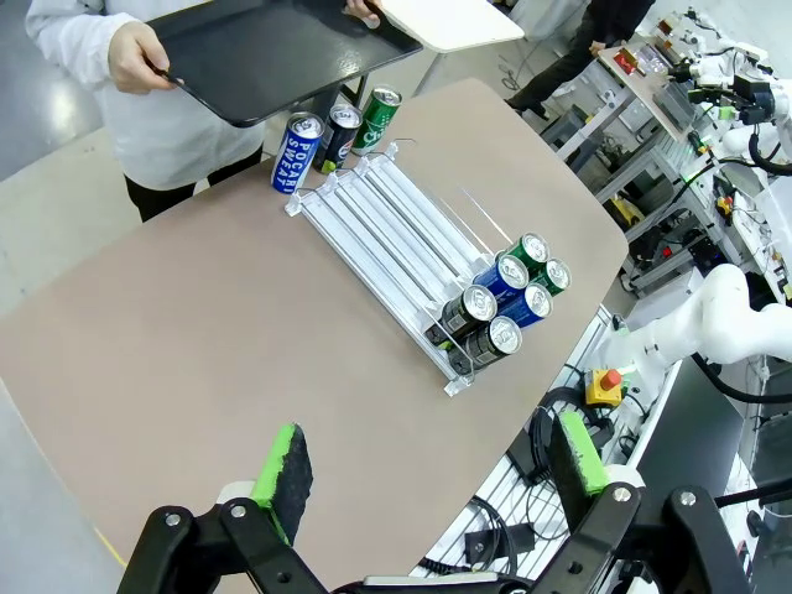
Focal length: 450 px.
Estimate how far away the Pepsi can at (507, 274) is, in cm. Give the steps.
Real size ≈ 6.0 cm
Edge pixels: (491, 291), (521, 261)
Size in pixels = √((521 − 491)² + (291 − 261)²) = 42 px
Distance from the camera = focal length × real size / size in pixels = 450 × 6.0 / 42 = 64.3 cm
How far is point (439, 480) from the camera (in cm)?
59.1
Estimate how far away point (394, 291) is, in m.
0.67
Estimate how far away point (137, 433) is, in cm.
45.7
